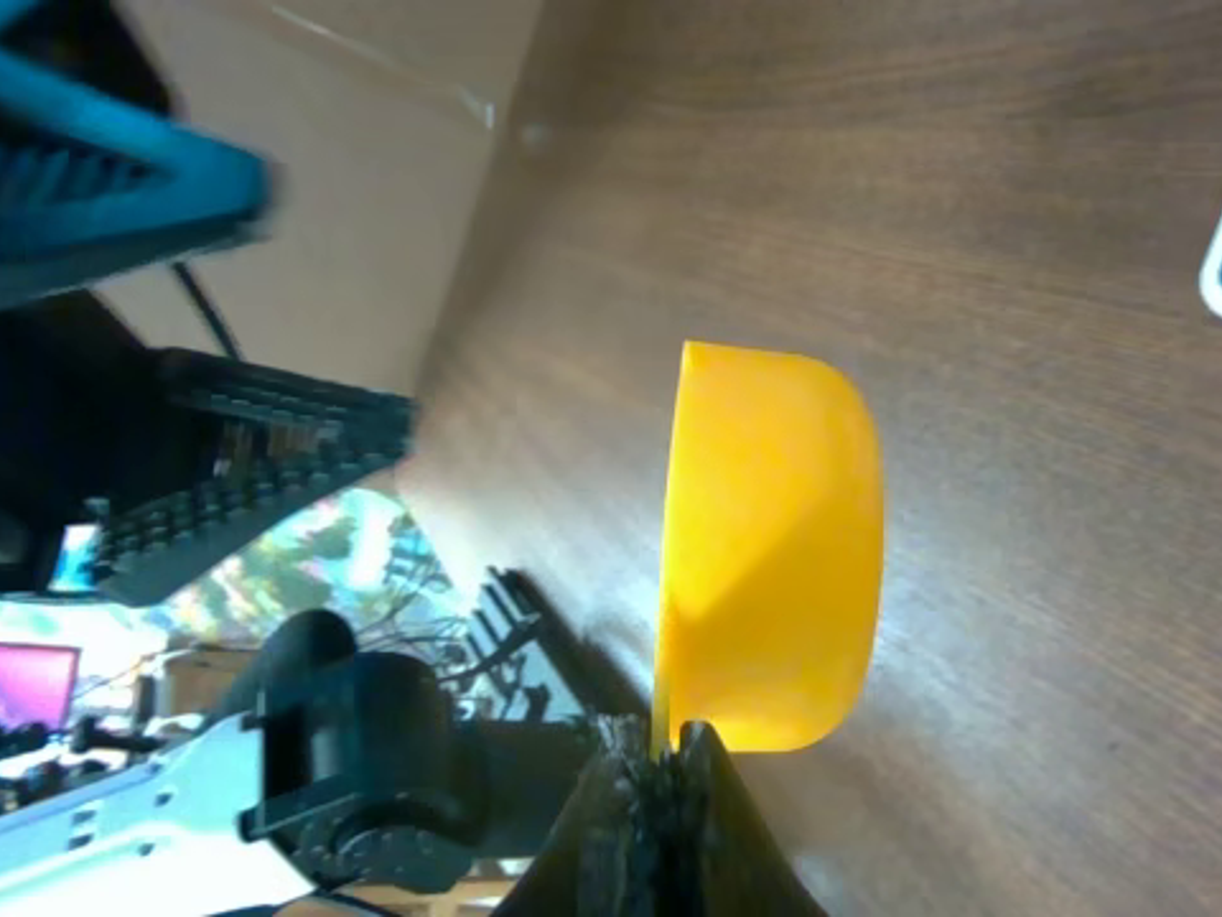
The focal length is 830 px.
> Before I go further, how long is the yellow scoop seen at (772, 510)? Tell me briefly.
Roughly 56 millimeters.
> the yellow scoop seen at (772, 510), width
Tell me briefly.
Something like 28 millimeters.
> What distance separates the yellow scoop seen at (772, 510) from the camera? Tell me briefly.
Close to 104 millimeters.
